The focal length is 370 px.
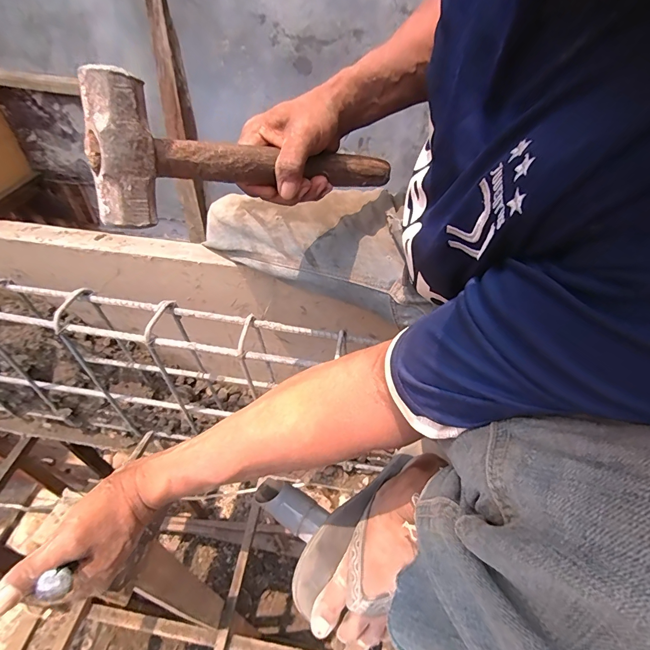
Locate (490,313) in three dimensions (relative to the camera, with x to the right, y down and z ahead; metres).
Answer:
(0.077, -0.005, 0.172)

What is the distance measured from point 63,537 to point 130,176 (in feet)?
0.874

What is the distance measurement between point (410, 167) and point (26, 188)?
1516 mm

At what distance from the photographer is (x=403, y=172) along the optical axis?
1270mm

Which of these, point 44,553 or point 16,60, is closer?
point 44,553

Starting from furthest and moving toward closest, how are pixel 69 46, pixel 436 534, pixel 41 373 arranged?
pixel 69 46
pixel 41 373
pixel 436 534

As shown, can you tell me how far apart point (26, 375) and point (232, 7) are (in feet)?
3.571

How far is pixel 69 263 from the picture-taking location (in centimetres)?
64.3

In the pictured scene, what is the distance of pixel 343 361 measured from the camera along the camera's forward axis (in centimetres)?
31.6

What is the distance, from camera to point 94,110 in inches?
9.36

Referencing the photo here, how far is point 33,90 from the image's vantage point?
1245 mm

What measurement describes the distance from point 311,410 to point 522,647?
0.200 m

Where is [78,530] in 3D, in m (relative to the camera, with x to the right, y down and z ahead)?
(-0.184, 0.153, 0.276)

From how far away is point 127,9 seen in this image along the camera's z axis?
3.649 ft

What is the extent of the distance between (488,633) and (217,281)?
582 mm

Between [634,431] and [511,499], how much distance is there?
1.85 inches

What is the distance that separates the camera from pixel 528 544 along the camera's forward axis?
0.115m

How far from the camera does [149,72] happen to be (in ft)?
3.990

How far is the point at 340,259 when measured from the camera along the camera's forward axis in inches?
18.48

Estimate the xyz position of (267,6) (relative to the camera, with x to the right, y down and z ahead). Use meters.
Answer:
(-0.157, -0.871, 1.011)

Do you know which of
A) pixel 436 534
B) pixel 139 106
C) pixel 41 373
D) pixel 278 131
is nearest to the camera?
pixel 436 534

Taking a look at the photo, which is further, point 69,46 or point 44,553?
point 69,46

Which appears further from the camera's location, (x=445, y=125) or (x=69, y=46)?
(x=69, y=46)
